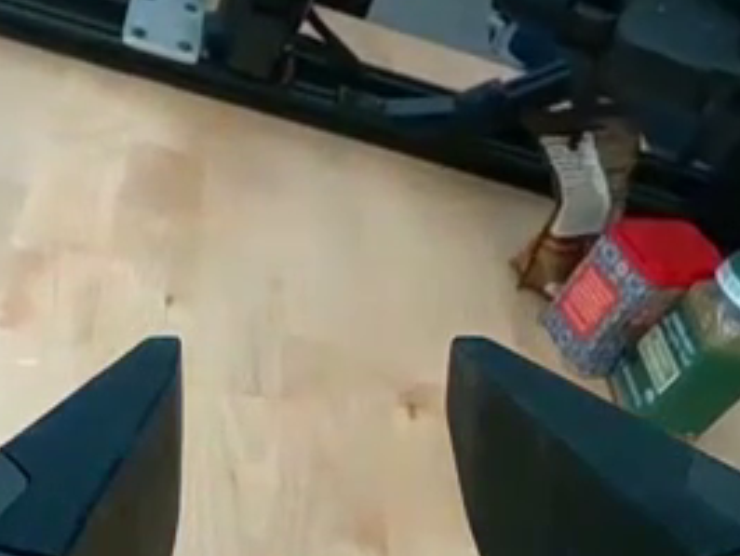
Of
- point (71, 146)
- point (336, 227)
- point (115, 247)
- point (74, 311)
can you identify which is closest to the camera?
point (74, 311)

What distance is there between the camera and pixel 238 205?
0.52 metres

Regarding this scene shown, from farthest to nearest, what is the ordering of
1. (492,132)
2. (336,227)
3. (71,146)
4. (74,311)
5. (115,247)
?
(492,132) > (336,227) > (71,146) > (115,247) > (74,311)

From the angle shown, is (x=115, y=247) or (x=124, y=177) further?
(x=124, y=177)

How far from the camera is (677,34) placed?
1.394 ft

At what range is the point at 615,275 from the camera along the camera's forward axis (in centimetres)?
50.4

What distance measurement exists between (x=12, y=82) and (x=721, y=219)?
1.658 ft

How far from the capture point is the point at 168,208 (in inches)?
19.24

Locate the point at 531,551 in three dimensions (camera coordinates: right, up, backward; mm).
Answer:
(14, -25, -88)

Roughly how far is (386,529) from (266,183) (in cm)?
22.8

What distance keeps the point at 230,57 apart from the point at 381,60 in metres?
0.16

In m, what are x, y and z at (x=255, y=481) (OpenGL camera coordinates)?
(-0.050, -0.087, -0.390)

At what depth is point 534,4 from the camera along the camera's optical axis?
0.47 metres

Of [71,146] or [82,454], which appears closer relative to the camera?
[82,454]

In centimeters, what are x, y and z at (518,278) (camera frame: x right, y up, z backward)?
(8.8, 0.1, -57.8)

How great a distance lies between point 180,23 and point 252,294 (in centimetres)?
22.9

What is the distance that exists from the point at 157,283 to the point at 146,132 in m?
0.12

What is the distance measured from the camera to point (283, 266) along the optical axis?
495 millimetres

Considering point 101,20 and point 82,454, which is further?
point 101,20

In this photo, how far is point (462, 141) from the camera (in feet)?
2.09

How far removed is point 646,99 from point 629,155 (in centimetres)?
11.7

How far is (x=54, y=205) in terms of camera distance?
453 millimetres

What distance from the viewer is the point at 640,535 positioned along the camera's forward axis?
0.231 feet
